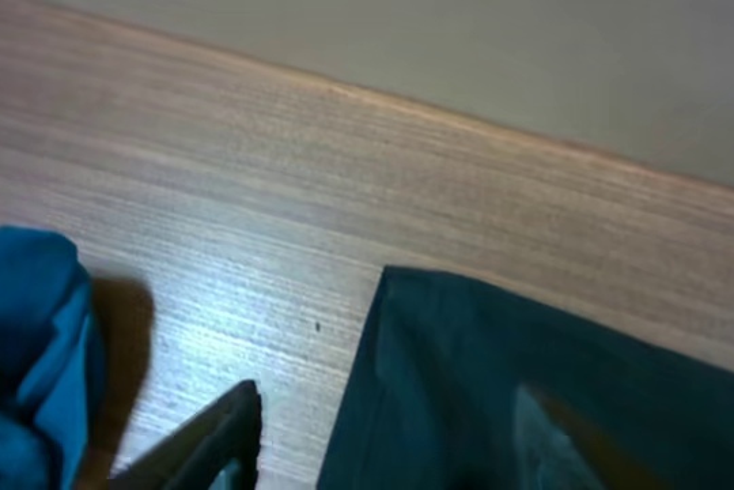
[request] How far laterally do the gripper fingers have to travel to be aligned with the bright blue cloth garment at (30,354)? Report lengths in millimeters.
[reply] 163 left
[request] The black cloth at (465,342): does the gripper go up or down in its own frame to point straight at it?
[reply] down
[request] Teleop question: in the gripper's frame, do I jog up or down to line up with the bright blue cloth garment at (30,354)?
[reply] down
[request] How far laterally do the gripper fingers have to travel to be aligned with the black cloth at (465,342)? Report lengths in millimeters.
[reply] 38 right
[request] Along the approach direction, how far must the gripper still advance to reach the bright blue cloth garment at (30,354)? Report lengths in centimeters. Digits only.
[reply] 8.5
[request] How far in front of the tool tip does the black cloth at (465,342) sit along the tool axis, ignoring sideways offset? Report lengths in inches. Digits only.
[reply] 4.4
